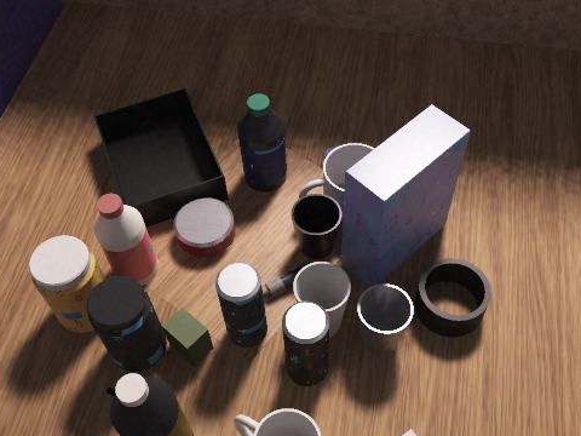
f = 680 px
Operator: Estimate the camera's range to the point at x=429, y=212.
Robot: 35 in or so.
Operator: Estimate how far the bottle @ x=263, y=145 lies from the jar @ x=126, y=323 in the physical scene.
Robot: I'd say 12 in.
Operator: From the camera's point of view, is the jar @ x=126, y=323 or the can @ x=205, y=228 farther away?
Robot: That would be the can.
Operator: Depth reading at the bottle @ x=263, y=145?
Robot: That's 37 in.
